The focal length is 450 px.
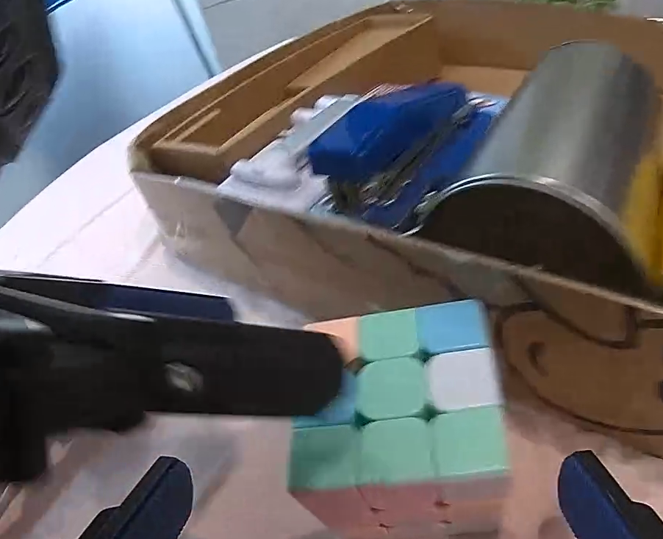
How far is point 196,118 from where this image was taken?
348 millimetres

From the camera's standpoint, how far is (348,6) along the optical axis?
36.79 inches

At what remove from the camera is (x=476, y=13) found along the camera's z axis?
434 mm

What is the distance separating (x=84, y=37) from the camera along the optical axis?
1.33m

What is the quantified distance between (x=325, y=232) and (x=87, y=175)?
1.773 feet

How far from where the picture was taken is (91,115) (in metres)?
1.51

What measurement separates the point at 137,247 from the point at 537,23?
0.46 m

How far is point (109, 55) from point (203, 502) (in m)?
1.73

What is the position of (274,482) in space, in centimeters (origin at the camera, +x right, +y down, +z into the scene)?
(-2.9, 10.1, 20.1)

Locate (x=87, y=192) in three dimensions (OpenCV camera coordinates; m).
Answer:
(-0.319, -0.108, 0.531)

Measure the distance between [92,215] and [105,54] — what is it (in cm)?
133.9

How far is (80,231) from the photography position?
0.46m

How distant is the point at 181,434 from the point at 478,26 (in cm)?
49.1

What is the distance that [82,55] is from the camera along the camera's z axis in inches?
53.61

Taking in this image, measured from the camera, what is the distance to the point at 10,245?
0.52 metres

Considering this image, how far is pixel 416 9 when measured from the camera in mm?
481

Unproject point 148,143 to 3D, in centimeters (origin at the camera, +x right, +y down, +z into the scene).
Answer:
(-13.9, -9.7, 31.6)
